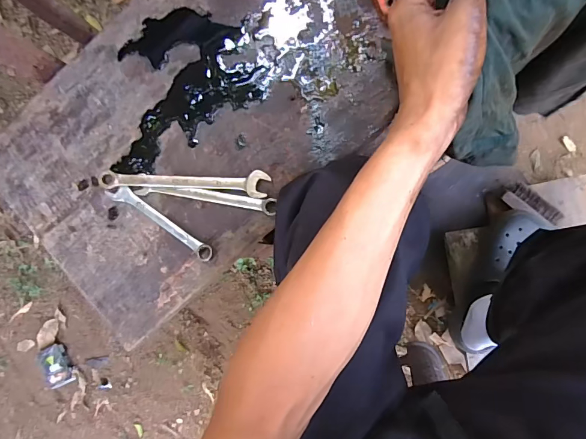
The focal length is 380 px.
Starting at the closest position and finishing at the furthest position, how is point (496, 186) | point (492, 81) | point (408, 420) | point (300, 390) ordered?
point (300, 390), point (492, 81), point (408, 420), point (496, 186)

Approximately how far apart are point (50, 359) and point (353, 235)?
93.0cm

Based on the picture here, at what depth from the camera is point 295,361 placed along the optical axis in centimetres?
26.2

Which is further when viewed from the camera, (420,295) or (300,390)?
(420,295)

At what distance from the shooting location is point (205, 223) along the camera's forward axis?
1.420ft

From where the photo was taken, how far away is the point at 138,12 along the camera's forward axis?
45.0cm

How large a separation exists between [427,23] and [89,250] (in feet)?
1.338

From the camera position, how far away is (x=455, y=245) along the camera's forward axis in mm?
722

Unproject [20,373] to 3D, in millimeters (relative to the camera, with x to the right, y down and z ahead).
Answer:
(-638, 370, 939)

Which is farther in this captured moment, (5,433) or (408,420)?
(5,433)

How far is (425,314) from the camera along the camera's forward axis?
2.569ft

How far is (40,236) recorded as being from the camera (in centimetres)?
46.2

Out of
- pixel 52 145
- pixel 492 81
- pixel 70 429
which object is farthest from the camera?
pixel 70 429

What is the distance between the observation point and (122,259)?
0.445m

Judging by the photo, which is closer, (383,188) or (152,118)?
(383,188)

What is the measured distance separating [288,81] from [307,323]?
274 mm

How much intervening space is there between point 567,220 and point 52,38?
120.2 cm

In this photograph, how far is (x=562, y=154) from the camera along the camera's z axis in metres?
0.759

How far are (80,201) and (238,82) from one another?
223 mm

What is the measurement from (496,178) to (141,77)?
2.171ft

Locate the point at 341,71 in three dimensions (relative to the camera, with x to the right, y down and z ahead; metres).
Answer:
(0.054, -0.156, 0.418)

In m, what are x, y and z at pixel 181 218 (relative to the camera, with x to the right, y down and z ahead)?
(-0.120, 0.001, 0.437)

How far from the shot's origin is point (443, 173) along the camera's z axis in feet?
2.602
